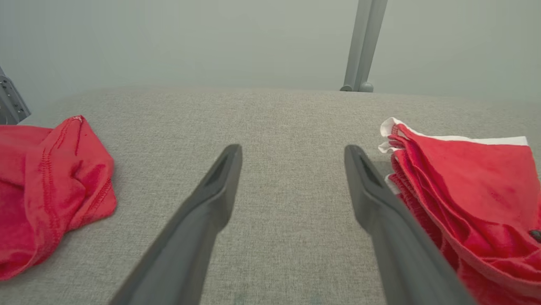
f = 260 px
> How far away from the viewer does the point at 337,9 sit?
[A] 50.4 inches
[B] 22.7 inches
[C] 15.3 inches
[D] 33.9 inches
B
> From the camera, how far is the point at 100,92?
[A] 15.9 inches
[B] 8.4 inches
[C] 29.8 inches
A
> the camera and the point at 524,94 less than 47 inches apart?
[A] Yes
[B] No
A
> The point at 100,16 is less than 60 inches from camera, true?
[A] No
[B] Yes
B
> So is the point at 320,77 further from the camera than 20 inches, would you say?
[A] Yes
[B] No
A
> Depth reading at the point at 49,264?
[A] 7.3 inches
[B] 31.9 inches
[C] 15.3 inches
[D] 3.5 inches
A
